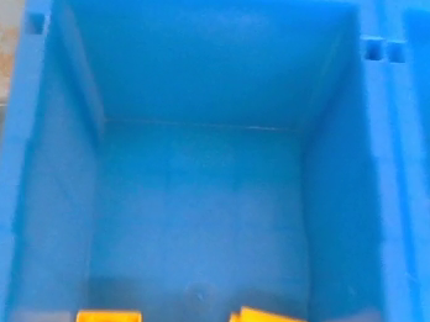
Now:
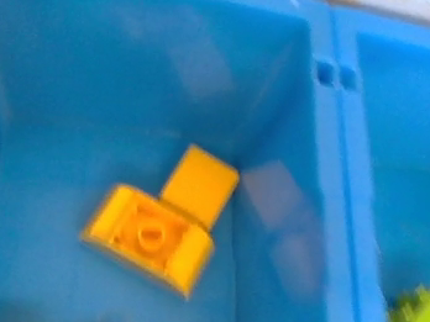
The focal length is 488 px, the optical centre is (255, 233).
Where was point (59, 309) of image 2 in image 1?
[154, 282]
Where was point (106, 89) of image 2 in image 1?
[183, 88]
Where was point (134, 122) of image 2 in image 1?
[208, 117]
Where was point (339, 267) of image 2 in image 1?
[392, 223]
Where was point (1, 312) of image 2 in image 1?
[107, 286]
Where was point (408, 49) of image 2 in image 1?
out of view
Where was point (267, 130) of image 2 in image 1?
[327, 110]
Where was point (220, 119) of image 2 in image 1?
[285, 106]
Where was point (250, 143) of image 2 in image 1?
[314, 126]
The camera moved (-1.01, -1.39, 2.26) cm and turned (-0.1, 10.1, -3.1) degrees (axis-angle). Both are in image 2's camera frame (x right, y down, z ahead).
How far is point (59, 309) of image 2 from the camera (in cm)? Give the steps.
Match in image 1: (154, 282)
Lens distortion: small
Corrected for the turn = (154, 282) rotated by (0.1, -10.1, 3.1) degrees = (57, 276)
Disparity in y = 276 - 309 = -33 px
Pixels from centre = 276 - 233 = 43 px
Depth = (focal length * move down - pixels from centre * move ahead) / disparity = (488 * (-1.39) - 43 * 2.26) / (-33) = (-678.32 - 97.18) / (-33) = -775.5 / (-33) = 23.5 cm
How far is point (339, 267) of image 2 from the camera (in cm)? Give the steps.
Match in image 1: (392, 223)
Lens distortion: small
Corrected for the turn = (392, 223) rotated by (0.1, -10.1, 3.1) degrees = (303, 227)
Disparity in y = 227 - 267 = -40 px
Pixels from centre = 227 - 233 = -6 px
Depth = (focal length * move down - pixels from centre * move ahead) / disparity = (488 * (-1.39) - (-6) * 2.26) / (-40) = (-678.32 - (-13.56)) / (-40) = -664.76 / (-40) = 16.6 cm
